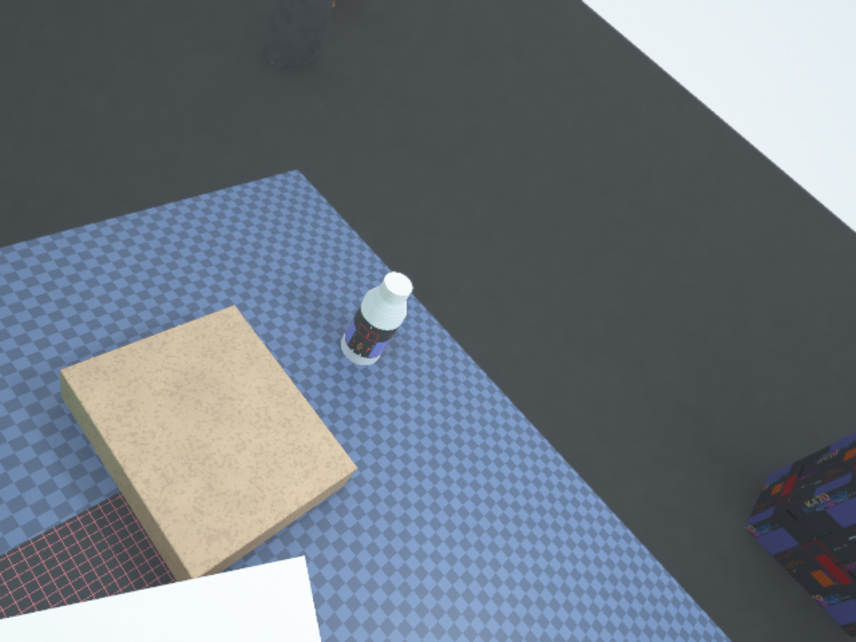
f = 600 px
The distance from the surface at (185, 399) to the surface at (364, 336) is 19.1 cm.
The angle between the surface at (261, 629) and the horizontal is 0°.
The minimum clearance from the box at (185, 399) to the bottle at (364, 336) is 9.6 cm.
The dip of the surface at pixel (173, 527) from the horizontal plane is 0°.
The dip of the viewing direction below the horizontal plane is 45°.
